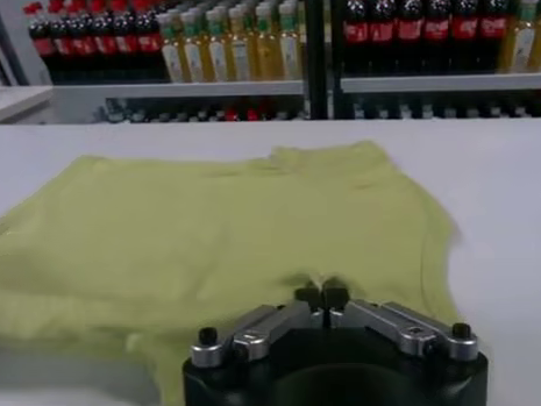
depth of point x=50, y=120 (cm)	109
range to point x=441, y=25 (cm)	97
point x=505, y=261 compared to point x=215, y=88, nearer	point x=505, y=261
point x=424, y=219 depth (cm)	39
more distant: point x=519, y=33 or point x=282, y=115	point x=282, y=115
